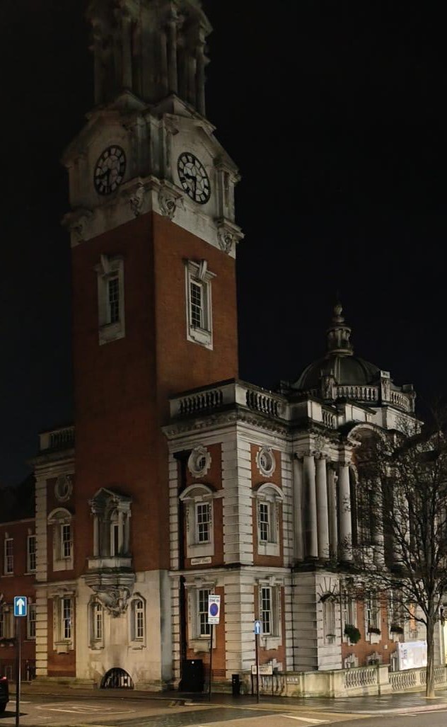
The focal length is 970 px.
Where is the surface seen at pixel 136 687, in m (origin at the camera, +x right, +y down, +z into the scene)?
(-3.59, 13.28, 40.03)

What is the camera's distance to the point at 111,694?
3831cm

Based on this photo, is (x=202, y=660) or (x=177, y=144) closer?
(x=202, y=660)

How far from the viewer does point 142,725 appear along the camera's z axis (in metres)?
26.1

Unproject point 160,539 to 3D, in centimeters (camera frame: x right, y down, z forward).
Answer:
(-263, 736, 4091)

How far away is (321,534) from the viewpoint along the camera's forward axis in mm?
43156

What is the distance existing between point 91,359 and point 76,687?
1458cm

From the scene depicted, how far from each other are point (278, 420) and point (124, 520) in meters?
7.92

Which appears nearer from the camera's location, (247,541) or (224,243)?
(247,541)

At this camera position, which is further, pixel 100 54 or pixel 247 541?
pixel 100 54

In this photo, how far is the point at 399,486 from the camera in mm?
41375

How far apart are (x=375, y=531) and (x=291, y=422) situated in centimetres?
602

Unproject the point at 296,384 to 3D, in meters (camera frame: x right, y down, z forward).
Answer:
(4.44, 1.25, 59.16)

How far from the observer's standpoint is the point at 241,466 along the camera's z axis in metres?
39.8

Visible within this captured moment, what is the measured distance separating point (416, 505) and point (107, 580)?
1321 centimetres

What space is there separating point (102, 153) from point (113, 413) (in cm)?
1292

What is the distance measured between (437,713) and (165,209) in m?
24.9

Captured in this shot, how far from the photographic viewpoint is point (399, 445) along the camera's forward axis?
45281 millimetres

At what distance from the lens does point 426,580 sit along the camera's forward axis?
38594 mm

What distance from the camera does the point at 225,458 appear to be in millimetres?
40031

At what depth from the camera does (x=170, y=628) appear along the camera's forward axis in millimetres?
40344
